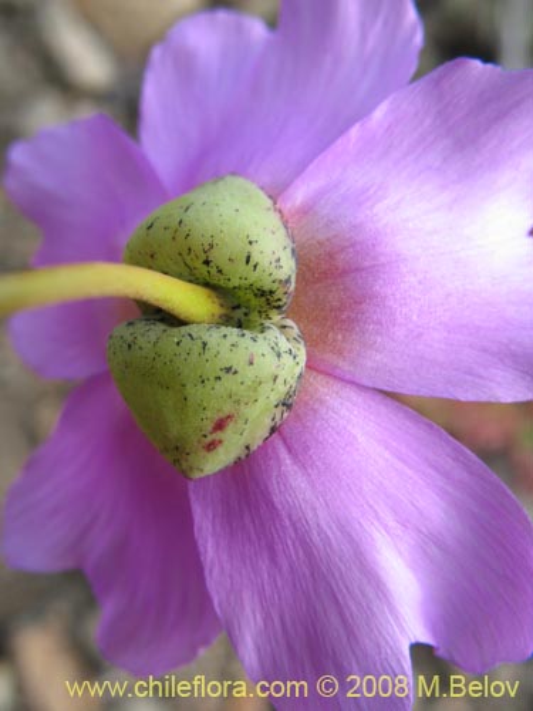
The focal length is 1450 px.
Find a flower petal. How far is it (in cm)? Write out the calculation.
Location: (77, 229)
Endpoints: (63, 374), (91, 118)
Size in pixels = sqrt((91 - 63)^2 + (374 - 118)^2) = 258 px
Physical size ≈ 1.7 cm
Distance = focal length * physical size / size in pixels = 1450 * 1.7 / 258 = 9.6 cm
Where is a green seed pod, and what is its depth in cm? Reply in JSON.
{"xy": [206, 387], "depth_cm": 7.7}
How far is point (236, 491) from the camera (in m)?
0.084
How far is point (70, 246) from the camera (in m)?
0.097
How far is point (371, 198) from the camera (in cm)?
8.2
